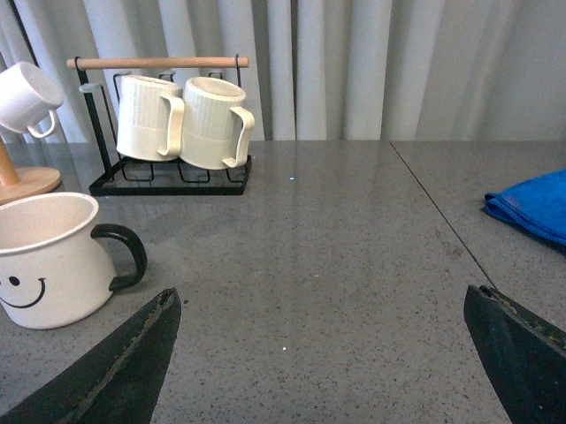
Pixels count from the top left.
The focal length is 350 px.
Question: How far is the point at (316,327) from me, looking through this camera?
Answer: The depth is 29.5 cm.

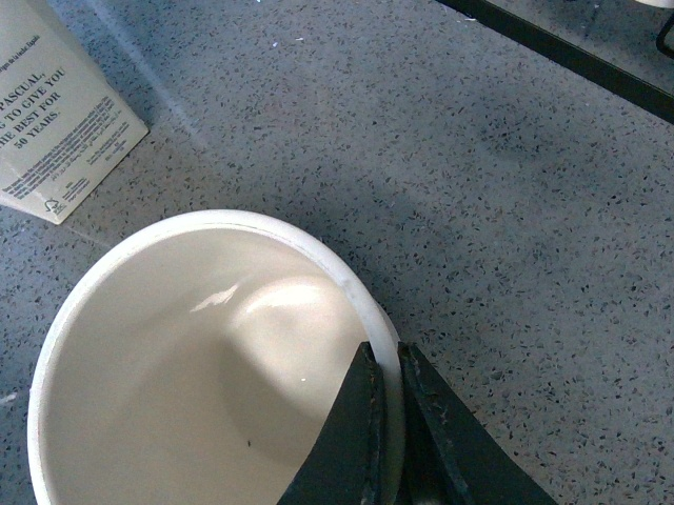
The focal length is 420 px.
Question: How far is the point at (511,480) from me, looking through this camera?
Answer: The depth is 6.0 cm.

